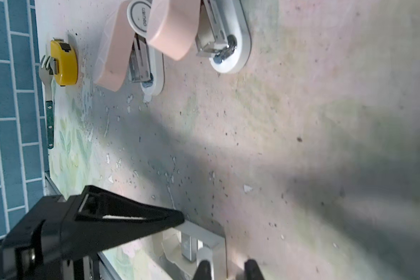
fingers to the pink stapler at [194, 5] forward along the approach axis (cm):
6.3
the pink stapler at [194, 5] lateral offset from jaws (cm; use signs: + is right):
-1.2
